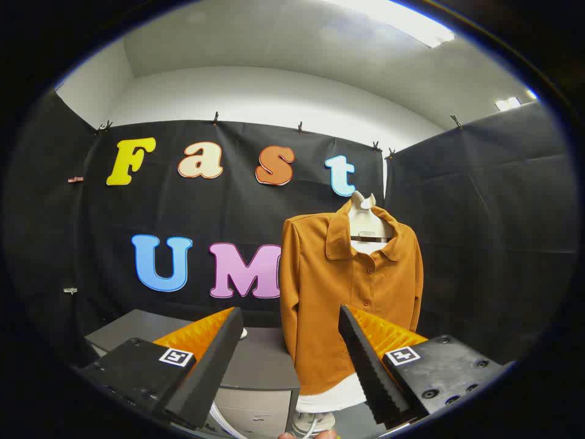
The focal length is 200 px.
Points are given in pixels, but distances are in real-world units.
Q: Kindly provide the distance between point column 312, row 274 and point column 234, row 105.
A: 1201 mm
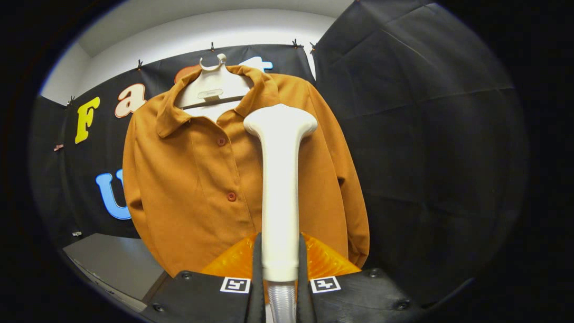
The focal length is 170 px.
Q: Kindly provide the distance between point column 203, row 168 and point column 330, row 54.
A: 1037 mm
